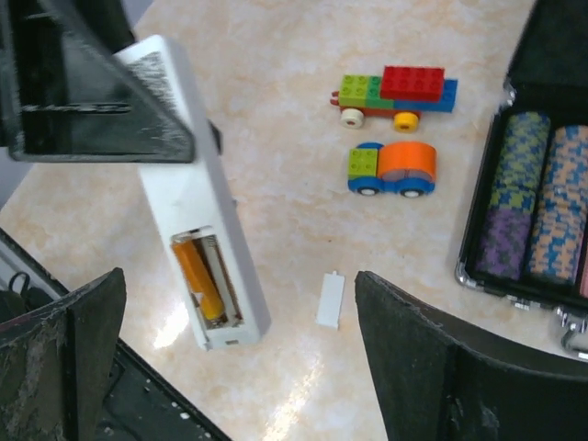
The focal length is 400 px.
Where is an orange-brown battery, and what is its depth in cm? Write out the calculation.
Pixel: (194, 268)
Endpoints: (181, 242), (218, 320)
Size in pixels = √((218 − 181)² + (320 − 242)²) = 86 px
Real size ≈ 4.1 cm
Depth = focal length × real size / size in pixels = 400 × 4.1 / 86 = 19.1 cm
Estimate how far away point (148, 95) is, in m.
0.172
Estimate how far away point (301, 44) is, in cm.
56.9
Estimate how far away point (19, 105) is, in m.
0.172
